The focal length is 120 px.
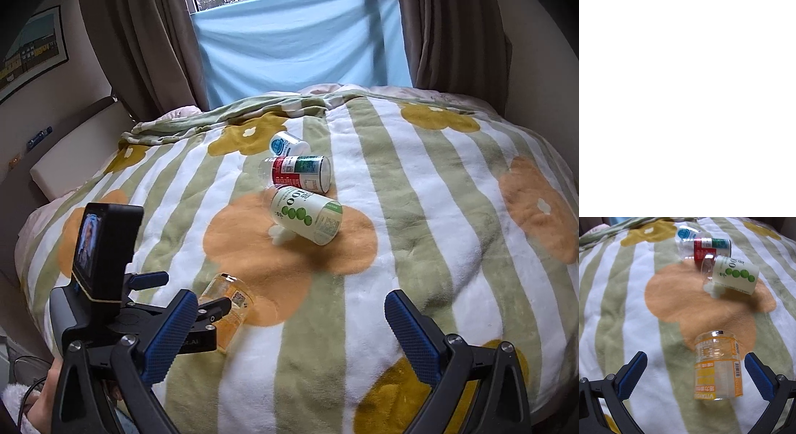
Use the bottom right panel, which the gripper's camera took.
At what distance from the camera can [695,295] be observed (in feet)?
0.71

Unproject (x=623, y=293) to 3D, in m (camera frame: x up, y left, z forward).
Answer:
(0.067, 0.142, 0.222)

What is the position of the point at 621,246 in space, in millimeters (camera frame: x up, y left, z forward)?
(286, 256, 304)

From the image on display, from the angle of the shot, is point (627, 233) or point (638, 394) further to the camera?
point (627, 233)

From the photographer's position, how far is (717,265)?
180 millimetres

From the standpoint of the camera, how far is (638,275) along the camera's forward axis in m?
0.24

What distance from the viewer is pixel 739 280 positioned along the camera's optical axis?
0.577ft

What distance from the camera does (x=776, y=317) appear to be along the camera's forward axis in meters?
0.18

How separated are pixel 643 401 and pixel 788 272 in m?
0.53

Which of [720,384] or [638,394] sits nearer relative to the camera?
[720,384]

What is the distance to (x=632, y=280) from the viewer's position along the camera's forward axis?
23.8cm

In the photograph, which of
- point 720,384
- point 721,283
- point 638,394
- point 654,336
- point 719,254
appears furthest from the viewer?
point 719,254

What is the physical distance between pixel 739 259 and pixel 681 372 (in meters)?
0.32

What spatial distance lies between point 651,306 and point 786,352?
26.4cm

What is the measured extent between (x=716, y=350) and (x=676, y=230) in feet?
1.49

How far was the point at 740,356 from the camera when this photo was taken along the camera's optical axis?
0.17 m

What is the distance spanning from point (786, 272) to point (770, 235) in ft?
0.96

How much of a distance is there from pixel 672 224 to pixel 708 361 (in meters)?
0.52

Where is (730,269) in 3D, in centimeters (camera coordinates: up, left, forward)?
(9.7, -7.3, 17.4)

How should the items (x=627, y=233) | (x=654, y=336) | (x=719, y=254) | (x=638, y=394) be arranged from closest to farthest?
(x=638, y=394)
(x=654, y=336)
(x=719, y=254)
(x=627, y=233)

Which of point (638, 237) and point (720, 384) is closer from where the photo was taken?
point (720, 384)

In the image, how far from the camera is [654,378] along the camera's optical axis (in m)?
0.15

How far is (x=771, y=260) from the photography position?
0.28 meters
